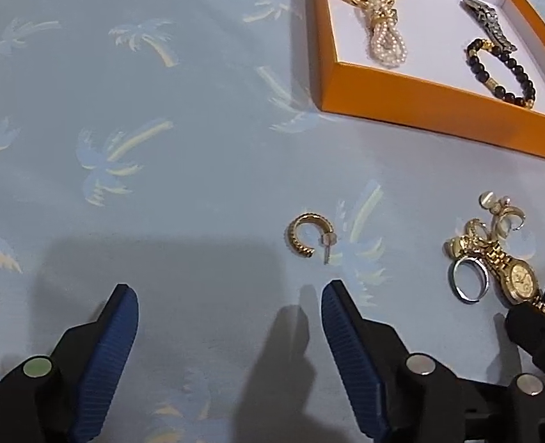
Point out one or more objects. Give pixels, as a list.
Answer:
- hoop earring (308, 235)

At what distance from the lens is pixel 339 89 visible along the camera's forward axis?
17.6 centimetres

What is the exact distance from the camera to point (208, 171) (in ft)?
0.534

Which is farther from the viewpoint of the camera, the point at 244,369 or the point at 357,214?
the point at 357,214

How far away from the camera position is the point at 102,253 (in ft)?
0.450

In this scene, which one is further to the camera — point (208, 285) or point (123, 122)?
point (123, 122)

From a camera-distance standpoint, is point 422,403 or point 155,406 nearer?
point 422,403

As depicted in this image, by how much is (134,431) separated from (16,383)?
57mm

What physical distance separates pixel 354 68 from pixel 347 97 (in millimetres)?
18

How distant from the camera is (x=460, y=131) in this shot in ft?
0.631

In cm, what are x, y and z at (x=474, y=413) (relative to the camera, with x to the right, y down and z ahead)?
(4.5, 4.2, 7.0)

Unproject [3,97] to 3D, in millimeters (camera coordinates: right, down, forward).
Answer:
(-143, -64, 167)

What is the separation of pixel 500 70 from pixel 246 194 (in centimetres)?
22.4

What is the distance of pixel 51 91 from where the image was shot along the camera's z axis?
0.569 ft

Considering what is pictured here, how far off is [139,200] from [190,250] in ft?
0.100

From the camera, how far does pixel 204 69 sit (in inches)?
7.64

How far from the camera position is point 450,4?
0.280 metres

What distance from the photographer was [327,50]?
7.02 inches
